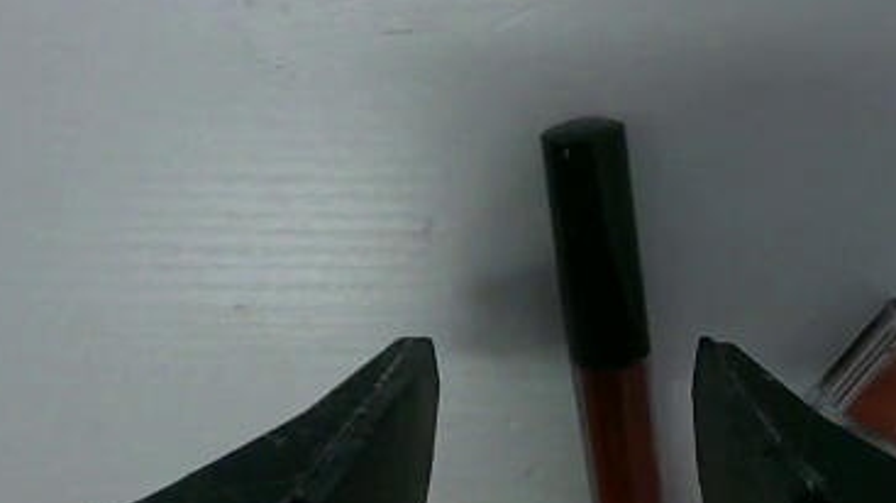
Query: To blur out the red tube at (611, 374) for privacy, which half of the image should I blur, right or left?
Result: right
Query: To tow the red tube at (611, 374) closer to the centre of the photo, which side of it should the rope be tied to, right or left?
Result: left
